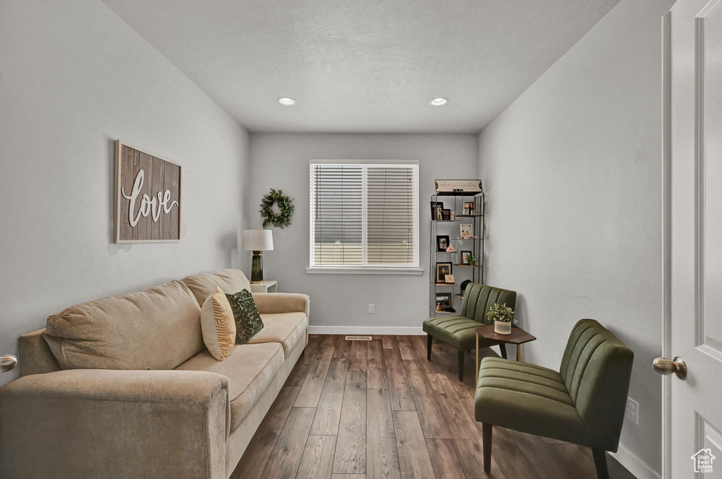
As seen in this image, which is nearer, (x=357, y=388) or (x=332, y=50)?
(x=332, y=50)

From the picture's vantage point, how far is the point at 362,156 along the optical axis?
425cm

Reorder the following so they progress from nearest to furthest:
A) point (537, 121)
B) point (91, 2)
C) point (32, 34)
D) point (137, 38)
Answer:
point (32, 34) < point (91, 2) < point (137, 38) < point (537, 121)

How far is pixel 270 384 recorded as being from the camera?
85.2 inches

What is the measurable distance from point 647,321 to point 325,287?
3.19 m

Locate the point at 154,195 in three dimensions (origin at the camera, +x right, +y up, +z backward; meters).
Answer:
(-1.43, 0.31, -2.33)

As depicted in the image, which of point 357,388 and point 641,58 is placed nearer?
point 641,58

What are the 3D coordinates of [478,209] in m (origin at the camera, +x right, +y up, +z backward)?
(1.41, 0.36, -4.05)

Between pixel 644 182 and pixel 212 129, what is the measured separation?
3307 millimetres

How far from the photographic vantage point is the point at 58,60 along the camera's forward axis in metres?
1.61

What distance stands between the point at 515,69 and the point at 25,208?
3.11 m

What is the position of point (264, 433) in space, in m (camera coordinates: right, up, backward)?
(-0.61, -1.23, -2.13)

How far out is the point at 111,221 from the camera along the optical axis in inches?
77.9

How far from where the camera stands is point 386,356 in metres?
3.48

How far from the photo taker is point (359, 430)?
217 cm

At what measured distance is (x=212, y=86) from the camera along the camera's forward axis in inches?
114

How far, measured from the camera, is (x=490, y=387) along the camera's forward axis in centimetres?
187

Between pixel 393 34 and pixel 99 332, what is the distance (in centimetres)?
231

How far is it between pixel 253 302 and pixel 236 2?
81.9 inches

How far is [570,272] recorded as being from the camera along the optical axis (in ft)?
7.57

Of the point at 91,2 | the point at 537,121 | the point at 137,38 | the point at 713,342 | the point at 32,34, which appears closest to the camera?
the point at 713,342

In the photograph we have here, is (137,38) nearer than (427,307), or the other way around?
(137,38)

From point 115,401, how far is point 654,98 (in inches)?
107
